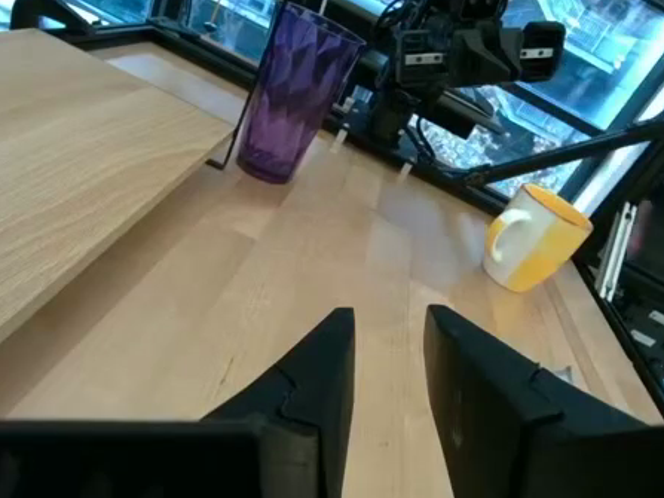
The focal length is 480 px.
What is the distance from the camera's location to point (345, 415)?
0.275 feet

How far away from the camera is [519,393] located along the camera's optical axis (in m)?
0.07

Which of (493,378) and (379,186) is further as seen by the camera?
(379,186)

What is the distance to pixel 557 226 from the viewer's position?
0.48m

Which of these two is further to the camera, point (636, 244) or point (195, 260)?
point (636, 244)

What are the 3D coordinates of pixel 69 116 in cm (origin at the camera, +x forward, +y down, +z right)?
(33.7, -9.2, -18.3)

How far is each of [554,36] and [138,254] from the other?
0.48 m

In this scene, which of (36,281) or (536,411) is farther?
(36,281)

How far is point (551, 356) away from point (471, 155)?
1.347ft

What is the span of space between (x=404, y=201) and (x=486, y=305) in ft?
0.63

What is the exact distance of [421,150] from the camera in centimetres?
74.1

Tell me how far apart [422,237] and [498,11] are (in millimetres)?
257

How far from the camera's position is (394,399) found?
1.041ft

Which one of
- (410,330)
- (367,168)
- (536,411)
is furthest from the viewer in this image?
(367,168)

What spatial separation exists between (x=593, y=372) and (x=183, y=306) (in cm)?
40.5

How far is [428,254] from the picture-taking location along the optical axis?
52.1 cm

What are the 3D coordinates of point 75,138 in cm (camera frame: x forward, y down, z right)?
(31.8, -7.2, -16.8)

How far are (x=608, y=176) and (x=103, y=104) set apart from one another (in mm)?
702

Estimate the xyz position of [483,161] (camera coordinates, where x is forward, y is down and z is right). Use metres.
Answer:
(0.756, -0.139, 0.241)

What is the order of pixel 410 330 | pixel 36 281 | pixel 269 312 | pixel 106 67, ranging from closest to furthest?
1. pixel 36 281
2. pixel 269 312
3. pixel 410 330
4. pixel 106 67

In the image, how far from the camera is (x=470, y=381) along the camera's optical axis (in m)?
0.07

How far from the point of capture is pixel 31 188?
25.9 cm

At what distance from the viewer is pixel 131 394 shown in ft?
0.78
